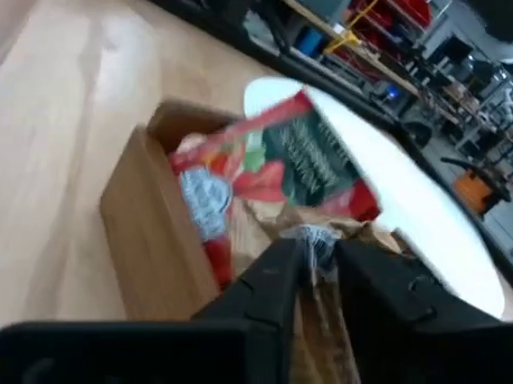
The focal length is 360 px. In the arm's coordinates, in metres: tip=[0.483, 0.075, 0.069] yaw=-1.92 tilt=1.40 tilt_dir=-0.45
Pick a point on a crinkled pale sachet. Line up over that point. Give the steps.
Crinkled pale sachet: at (311, 241)
Spot straight below the gripper: (316, 245)
Gap right in the picture ≈ -0.007 m
Gap up in the picture ≈ -0.008 m
Picture right, in the arm's axes = (cos(yaw), sin(yaw)) = (cos(-1.92), sin(-1.92)) = (-0.342, -0.940)
Picture up, in the arm's axes = (-sin(yaw), cos(yaw)) = (0.940, -0.342)
Move = gap right * picture right + gap up * picture up = -0.007 * (-0.342, -0.940) + (-0.008) * (0.940, -0.342) = (-0.005, 0.009) m
Target = tip + move = (0.483, 0.075) + (-0.005, 0.009) = (0.478, 0.084) m
Length of the move = sqrt((-0.005)^2 + 0.009^2) = 0.010 m
Lined up before the move (within 0.02 m)? 0.010 < 0.02, so yes
